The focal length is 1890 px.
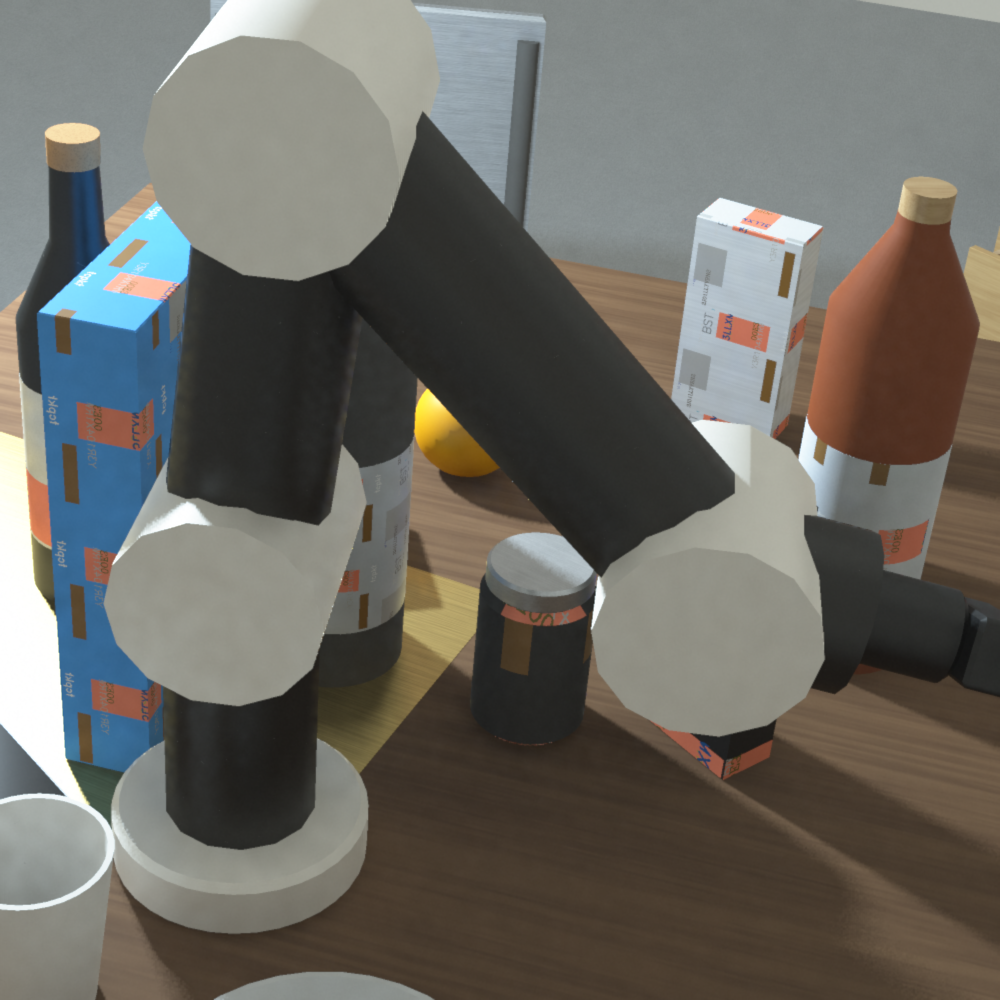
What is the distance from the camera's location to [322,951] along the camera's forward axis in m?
0.961

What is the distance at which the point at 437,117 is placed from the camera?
2431 millimetres

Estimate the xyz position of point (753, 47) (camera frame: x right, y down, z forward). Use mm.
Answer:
(661, -1180, 4935)

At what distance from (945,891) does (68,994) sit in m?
0.468

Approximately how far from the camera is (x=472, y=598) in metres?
1.229

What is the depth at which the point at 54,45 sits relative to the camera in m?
4.560

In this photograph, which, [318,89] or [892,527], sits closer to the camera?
[318,89]

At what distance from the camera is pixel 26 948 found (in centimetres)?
85.9

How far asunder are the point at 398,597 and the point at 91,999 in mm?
319

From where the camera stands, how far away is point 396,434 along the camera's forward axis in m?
1.064

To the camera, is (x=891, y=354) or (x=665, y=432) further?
(x=891, y=354)

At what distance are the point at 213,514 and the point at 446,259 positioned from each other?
165 mm

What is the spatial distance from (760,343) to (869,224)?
274.3cm

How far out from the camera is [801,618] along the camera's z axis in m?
0.822

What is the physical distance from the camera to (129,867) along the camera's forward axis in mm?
970

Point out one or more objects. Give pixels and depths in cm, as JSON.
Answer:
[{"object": "box", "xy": [745, 316], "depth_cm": 138.0}]

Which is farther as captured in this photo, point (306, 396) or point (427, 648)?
point (427, 648)

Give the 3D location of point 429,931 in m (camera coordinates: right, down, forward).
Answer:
(-0.036, 0.223, 0.978)
